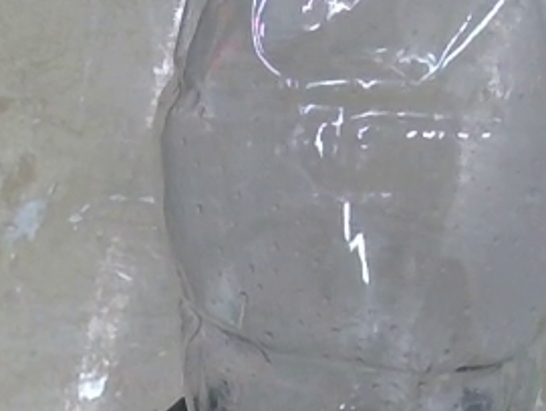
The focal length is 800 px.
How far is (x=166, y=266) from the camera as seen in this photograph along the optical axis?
269 mm

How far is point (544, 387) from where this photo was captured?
0.257 m

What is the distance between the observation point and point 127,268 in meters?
0.269

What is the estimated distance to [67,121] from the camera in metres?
0.278

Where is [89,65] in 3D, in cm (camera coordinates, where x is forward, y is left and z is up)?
(28.1, 6.1, 4.6)

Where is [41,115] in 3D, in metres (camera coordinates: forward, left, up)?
(0.279, 0.077, 0.029)

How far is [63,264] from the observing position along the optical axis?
0.888 ft

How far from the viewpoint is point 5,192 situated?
0.275 metres

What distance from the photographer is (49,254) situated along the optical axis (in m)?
0.271

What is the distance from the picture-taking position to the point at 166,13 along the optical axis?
0.929 ft

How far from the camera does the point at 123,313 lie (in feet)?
0.876

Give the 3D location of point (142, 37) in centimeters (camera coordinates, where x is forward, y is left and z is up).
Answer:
(28.2, 4.3, 5.6)
